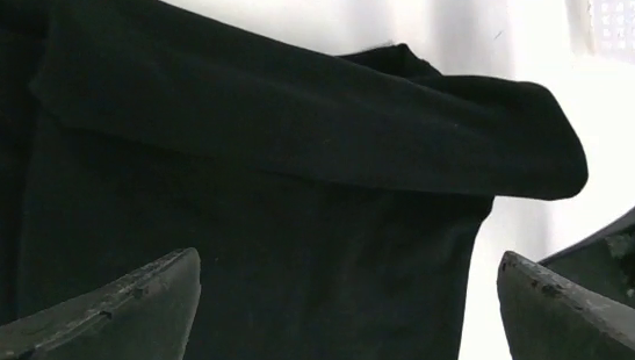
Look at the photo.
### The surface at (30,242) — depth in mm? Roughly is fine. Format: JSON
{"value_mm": 203}

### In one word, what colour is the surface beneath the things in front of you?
White

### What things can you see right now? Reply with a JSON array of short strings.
["black cloth garment", "white surface", "two gripper fingers", "pale object with a grid-like pattern", "dark object at the right edge"]

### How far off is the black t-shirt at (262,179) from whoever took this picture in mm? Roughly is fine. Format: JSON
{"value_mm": 263}

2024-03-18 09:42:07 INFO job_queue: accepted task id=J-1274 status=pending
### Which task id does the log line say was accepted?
The accepted task id is J-1274.

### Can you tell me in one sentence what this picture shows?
A piece of dark cloth, partly folded over itself, lies on a pale surface, with the tips of my gripper showing at the bottom of the view.

